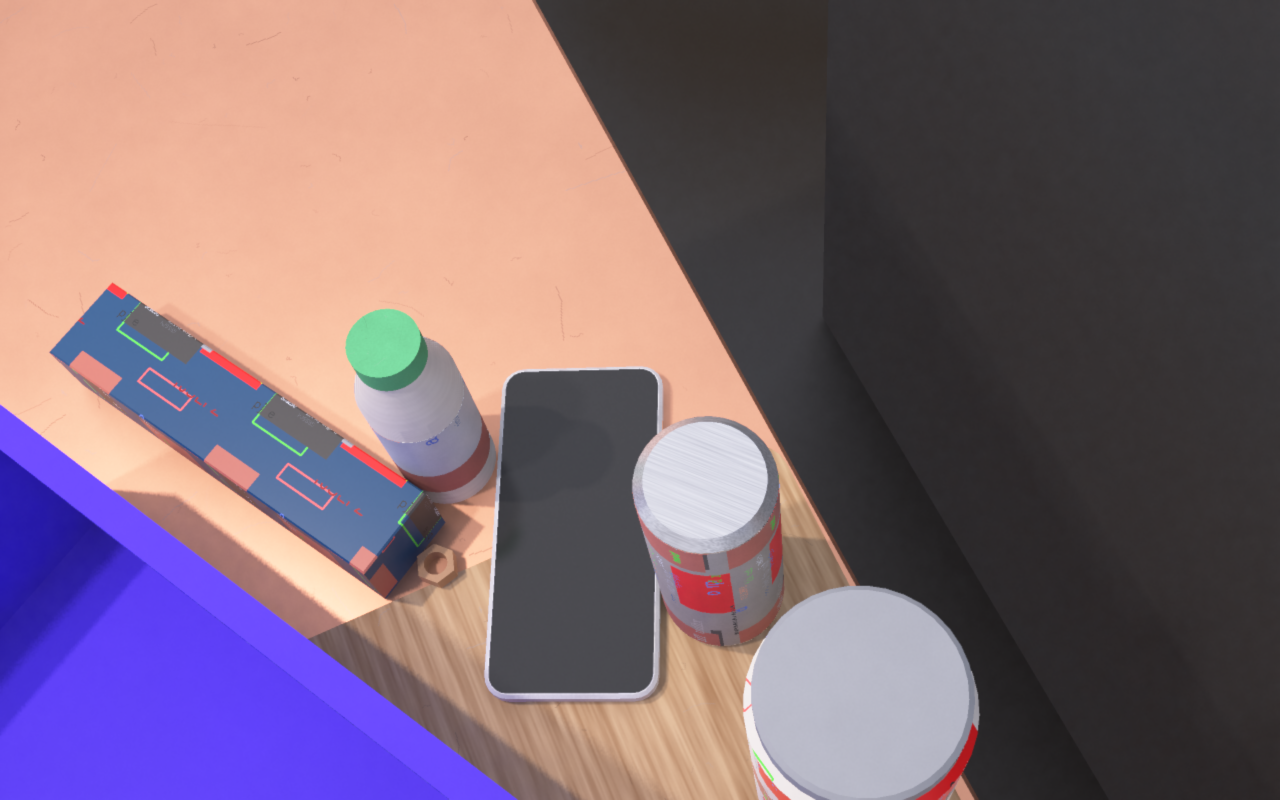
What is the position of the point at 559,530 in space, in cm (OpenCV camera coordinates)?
(-3.6, 5.8, 68.0)

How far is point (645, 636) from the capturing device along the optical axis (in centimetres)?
65.6

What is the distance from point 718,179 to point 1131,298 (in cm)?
92.4

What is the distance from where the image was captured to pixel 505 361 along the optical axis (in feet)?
2.386

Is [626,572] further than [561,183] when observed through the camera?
No

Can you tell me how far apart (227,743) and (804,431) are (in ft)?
3.518

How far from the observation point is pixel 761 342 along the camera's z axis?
171.4 centimetres

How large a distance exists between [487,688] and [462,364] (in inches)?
6.21

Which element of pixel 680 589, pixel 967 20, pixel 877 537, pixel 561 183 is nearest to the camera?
pixel 680 589

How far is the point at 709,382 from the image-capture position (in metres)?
0.712

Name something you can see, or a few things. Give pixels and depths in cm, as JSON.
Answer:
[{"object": "bottle", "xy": [419, 407], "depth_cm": 61.6}, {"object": "can", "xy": [713, 527], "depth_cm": 54.1}]

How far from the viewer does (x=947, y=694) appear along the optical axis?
1.607ft

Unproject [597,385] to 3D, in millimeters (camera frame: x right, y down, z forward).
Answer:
(-20, -7, 707)

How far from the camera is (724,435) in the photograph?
554 mm

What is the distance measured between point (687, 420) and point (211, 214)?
1.102ft

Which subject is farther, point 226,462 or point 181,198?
point 181,198

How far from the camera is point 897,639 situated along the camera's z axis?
0.499 metres

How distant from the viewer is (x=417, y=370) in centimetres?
60.1
